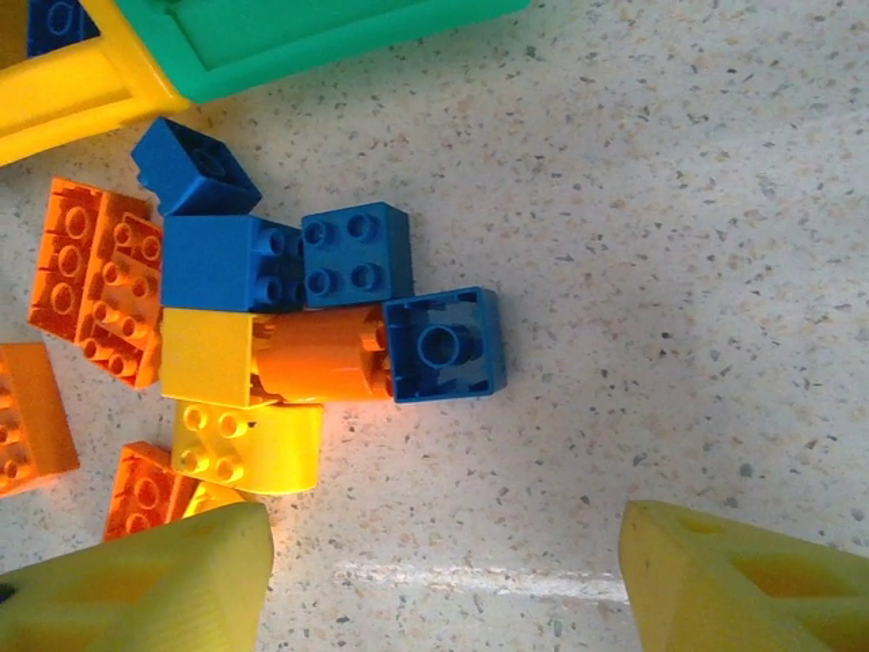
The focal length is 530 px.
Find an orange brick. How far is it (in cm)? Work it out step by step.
Pixel: (37, 448)
Edge pixels: (39, 344), (39, 485)
Span in pixels = 485 - 344 = 141 px
Real span ≈ 6.5 cm
Depth = focal length * real span / span in pixels = 530 * 6.5 / 141 = 24.4 cm
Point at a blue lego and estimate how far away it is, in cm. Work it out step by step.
Pixel: (357, 247)
Edge pixels: (304, 259), (409, 250)
Span in pixels = sqrt((409 - 304)^2 + (259 - 250)^2) = 105 px
Real span ≈ 3.5 cm
Depth = focal length * real span / span in pixels = 530 * 3.5 / 105 = 17.7 cm
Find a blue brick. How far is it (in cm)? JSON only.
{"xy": [188, 169], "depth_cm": 18.1}
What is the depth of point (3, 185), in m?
0.263
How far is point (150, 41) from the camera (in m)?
0.166
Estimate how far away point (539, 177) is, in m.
0.171
